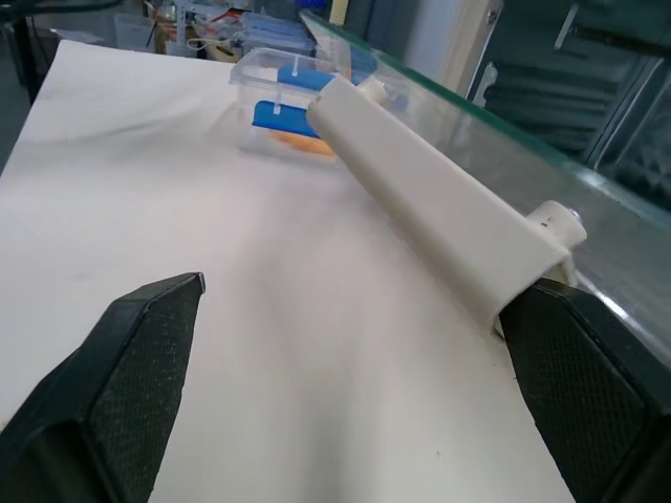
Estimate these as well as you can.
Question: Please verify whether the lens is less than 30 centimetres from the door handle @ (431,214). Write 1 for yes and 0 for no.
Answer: 1

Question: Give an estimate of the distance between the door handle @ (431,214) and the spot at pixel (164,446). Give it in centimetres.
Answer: 8 centimetres

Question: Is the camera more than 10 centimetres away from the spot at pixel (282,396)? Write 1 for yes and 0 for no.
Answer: 1

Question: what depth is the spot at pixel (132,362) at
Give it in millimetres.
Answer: 65 millimetres

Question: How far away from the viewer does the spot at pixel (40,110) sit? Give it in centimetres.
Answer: 37 centimetres

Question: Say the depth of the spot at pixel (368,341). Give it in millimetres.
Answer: 216 millimetres

